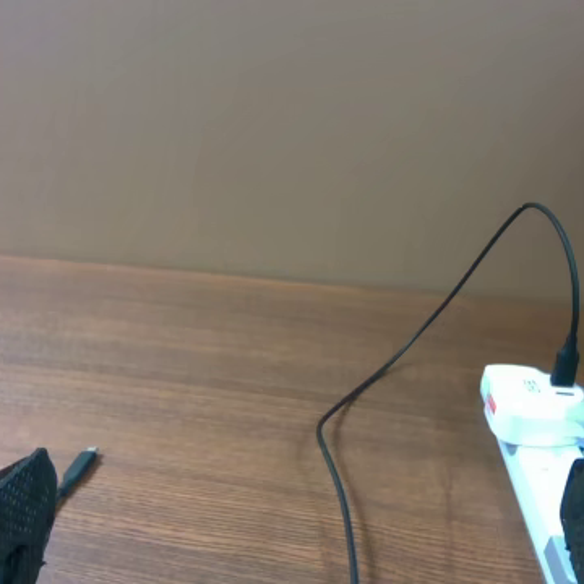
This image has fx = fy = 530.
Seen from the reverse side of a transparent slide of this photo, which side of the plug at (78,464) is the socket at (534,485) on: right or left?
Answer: left
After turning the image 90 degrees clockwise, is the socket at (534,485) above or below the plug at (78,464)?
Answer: below
